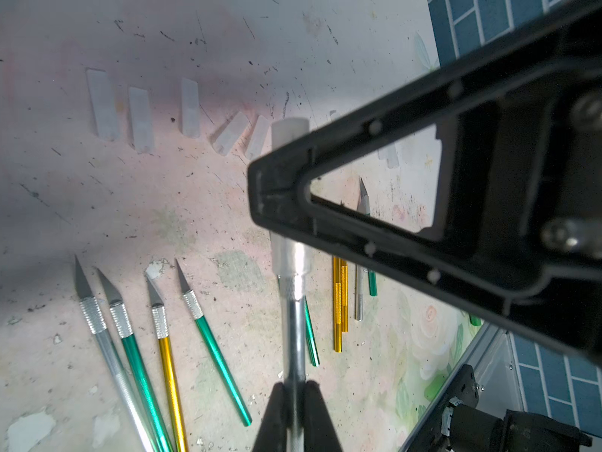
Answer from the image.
(1) How far away from the viewer does the knives @ column 137, row 352 sit (centimeters)? A rough figure will do.
Solution: 16
(2) How far away from the viewer does point column 375, row 432 sit (centimeters)? A rough figure will do.
Solution: 29
(3) How far away from the viewer does point column 90, row 428 sit (centimeters)? A rough figure will do.
Solution: 14
(4) How far away from the viewer does point column 505, row 43 sit (centimeters)? A rough figure will do.
Solution: 5
(5) How far away from the viewer does point column 250, row 180 sit (centimeters)? A rough figure will do.
Solution: 7
(6) How far away from the viewer does point column 197, row 101 sit (centimeters)? A rough figure will do.
Solution: 20
(7) How far is point column 473, row 361 from where the picture was taken (centimeters)? A rough figure will do.
Solution: 46
(8) What's the depth of point column 73, row 436 in this frame (centimeters)? A rough figure will do.
Solution: 14
